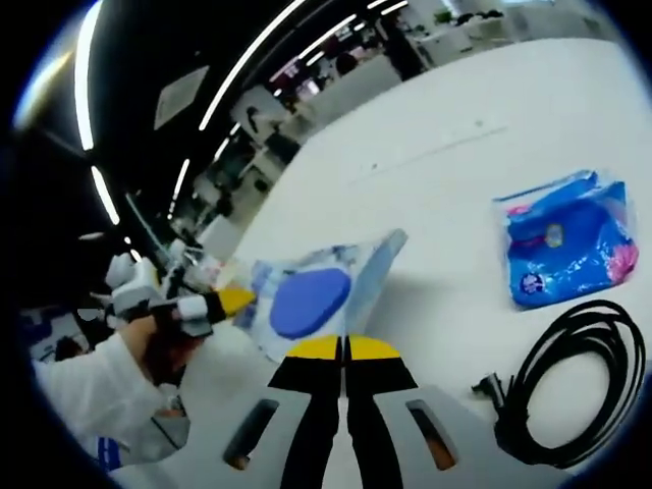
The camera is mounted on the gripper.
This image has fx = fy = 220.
Input: Looking at this photo, what's the depth of point (220, 157)? (Unit: cm) Answer in a sentence.
Output: I'd say 415.1 cm.
Input: Verify: point (221, 344) has smaller depth from the camera than point (239, 346). (yes/no)
Output: no
Input: I'd like to know the distance between point (220, 157) and point (328, 203). (Unit: cm) Tell me briefly.
Output: Close to 494.0 cm.
Input: Tell me the distance from the viewpoint to point (334, 103). (Unit: cm) Answer in a sentence.
Output: I'd say 90.6 cm.
Input: depth of point (372, 344)
(Unit: cm) Tell me briefly.
Output: 9.1 cm, roughly.
Input: How far is point (334, 103) from point (239, 346)? (Unit: cm) Answer in a sentence.
Output: It comes to 104.6 cm.
Input: Between point (328, 203) and point (172, 255), which is nearer the lens? Answer in a sentence.
Output: The nearer one is point (172, 255).
